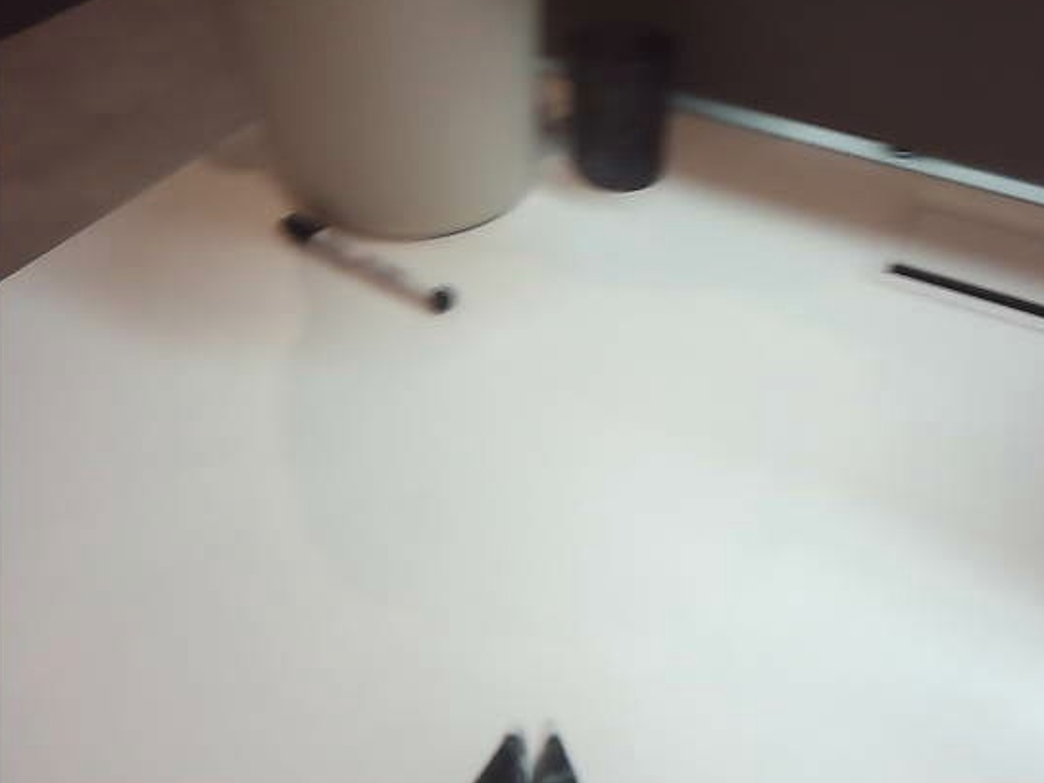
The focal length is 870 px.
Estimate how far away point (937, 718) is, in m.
0.387
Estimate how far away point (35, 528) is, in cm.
44.0
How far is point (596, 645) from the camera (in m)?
0.406
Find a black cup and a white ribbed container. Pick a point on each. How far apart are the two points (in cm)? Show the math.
Black cup: pixel (618, 60), depth: about 62.6 cm
White ribbed container: pixel (393, 66), depth: about 52.6 cm
Gap across the image: about 14.3 cm
Depth gap = 62.6 - 52.6 = 10.0 cm
Distance = sqrt(gap across the image^2 + depth gap^2) = sqrt(14.3^2 + 10.0^2) = 17.4 cm
